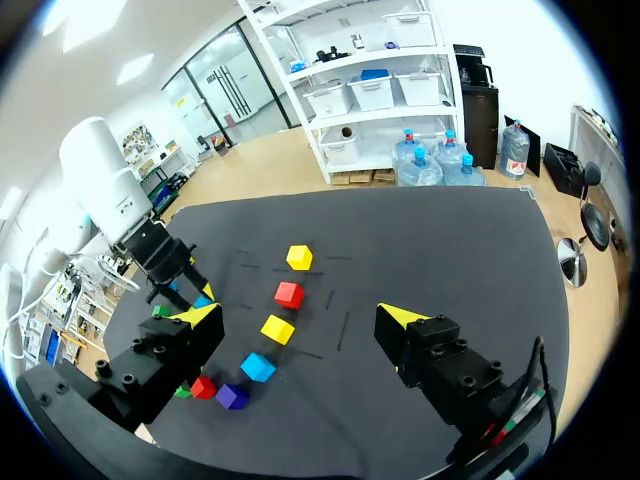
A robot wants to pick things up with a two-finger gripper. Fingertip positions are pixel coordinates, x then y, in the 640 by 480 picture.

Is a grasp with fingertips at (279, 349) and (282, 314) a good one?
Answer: Yes

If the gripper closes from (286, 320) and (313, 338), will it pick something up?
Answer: No

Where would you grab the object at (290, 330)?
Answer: [[268, 346], [293, 316]]

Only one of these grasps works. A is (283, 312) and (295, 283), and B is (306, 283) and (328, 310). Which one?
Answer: A

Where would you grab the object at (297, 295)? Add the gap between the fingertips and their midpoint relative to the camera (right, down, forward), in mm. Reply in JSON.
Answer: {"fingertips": [[284, 317], [298, 280]], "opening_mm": 66, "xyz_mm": [-22, 103, 318]}

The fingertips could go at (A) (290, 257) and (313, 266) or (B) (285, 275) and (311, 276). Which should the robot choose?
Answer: A

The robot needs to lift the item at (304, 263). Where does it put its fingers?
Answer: [[297, 278], [314, 246]]

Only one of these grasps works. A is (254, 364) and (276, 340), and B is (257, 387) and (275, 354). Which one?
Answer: B

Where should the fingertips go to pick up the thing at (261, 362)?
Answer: [[243, 374], [282, 361]]

